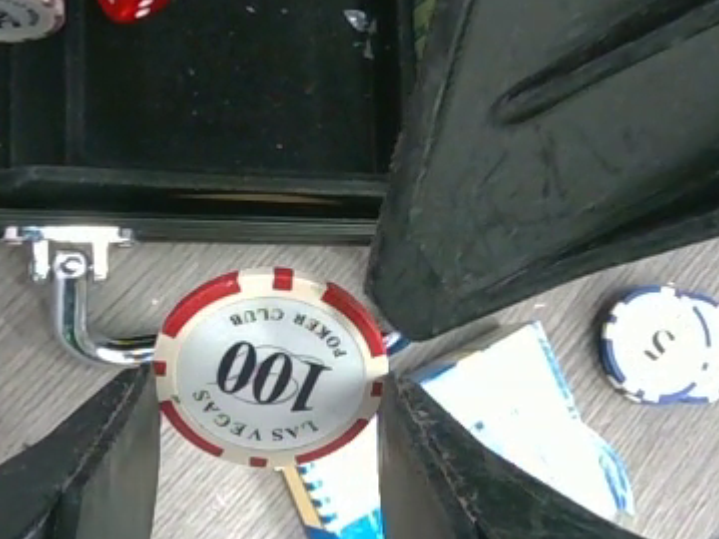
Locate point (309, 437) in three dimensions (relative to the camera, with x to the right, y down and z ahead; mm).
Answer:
(-9, 29, 151)

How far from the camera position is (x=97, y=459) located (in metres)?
0.098

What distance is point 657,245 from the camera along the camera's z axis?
11.0 cm

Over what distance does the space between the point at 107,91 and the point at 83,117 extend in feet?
0.078

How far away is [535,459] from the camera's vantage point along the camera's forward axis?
0.881 ft

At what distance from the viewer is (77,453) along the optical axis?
101 mm

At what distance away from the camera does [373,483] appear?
25.2cm

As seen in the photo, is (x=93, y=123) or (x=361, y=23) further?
(x=361, y=23)

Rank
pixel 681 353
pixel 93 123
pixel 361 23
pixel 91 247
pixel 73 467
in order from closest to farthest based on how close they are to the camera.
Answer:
pixel 73 467
pixel 91 247
pixel 93 123
pixel 361 23
pixel 681 353

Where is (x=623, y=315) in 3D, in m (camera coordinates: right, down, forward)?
(0.090, 0.016, 0.308)

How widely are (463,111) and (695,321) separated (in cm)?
23.5

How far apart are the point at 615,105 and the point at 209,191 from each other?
13.6cm

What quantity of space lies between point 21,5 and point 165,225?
0.066 m

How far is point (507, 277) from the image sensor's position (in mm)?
120

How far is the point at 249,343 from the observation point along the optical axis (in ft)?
0.464

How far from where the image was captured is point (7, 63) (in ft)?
0.782

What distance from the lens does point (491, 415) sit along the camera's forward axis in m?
0.269

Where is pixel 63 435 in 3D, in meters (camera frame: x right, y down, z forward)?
(-0.038, 0.022, 0.109)

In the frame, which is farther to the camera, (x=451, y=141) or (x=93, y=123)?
(x=93, y=123)

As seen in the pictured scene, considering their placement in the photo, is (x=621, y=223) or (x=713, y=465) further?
(x=713, y=465)

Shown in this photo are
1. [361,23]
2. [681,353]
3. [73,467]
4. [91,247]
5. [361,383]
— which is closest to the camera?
[73,467]

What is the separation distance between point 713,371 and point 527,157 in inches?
9.49

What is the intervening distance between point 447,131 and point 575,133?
15 millimetres
